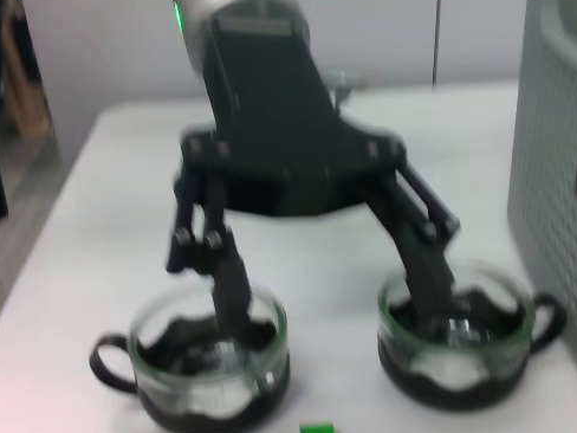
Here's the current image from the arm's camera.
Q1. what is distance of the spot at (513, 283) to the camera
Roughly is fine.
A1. Approximately 0.35 m

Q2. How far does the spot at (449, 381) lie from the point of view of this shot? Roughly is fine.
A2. Approximately 0.32 m

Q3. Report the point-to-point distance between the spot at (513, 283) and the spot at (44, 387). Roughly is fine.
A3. Approximately 0.24 m

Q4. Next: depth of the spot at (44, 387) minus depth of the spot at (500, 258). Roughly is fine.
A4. Approximately -0.07 m

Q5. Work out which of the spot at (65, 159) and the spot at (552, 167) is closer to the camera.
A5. The spot at (552, 167)

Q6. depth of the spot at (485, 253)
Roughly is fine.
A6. Approximately 0.45 m

